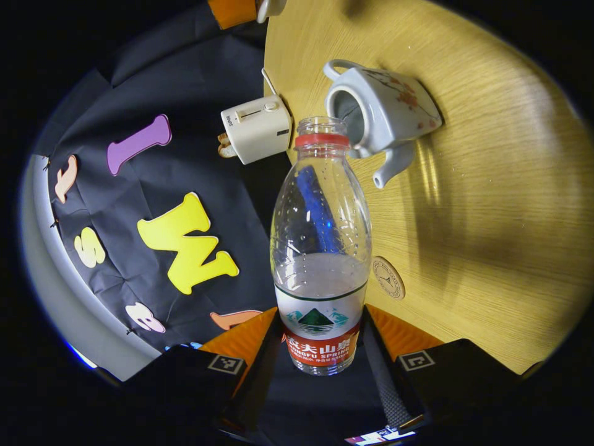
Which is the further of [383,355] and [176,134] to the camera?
[176,134]

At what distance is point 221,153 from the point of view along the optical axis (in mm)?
569

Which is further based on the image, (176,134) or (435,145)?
(176,134)

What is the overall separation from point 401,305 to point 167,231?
0.74 m

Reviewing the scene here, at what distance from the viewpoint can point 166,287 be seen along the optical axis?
63.1 centimetres

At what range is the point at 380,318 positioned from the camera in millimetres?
103

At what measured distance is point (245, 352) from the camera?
0.07 meters

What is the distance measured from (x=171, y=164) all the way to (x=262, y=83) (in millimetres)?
449

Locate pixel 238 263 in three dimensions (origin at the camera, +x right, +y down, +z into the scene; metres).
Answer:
(-0.197, 0.150, 0.620)

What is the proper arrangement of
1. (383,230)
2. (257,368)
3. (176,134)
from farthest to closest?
(176,134)
(383,230)
(257,368)

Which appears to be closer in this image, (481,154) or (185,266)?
(481,154)

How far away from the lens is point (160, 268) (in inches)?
23.97

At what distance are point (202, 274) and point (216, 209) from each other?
269 millimetres

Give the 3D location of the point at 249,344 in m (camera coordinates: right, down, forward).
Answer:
(-0.028, 0.073, 0.084)

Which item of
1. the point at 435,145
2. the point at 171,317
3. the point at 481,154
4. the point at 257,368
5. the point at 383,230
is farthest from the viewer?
the point at 171,317

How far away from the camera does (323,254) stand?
0.290 feet

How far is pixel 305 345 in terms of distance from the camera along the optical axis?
0.10 m

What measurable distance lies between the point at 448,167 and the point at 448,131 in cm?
3.8

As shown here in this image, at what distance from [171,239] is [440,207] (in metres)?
0.73

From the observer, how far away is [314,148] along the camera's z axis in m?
0.09

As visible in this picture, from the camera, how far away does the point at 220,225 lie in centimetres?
59.7

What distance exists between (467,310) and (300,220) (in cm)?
24.5

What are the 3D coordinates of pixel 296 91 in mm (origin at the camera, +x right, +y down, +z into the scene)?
(-13, -338, 351)
